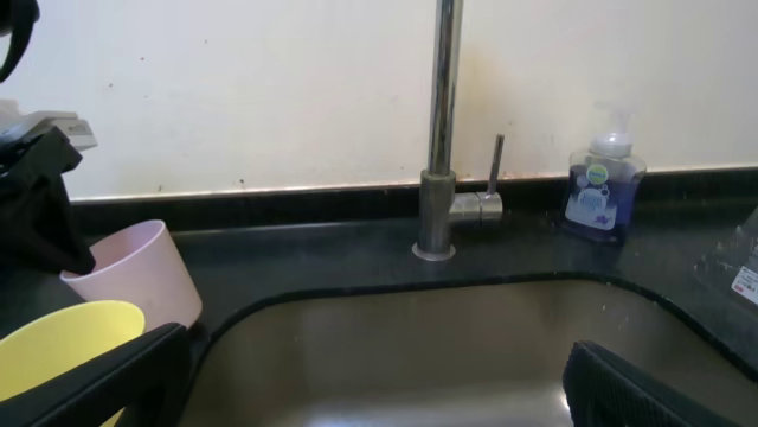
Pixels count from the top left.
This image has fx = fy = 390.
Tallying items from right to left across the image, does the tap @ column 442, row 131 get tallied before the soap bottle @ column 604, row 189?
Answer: no
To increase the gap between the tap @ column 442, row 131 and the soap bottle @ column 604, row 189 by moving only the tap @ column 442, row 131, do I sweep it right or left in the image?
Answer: left
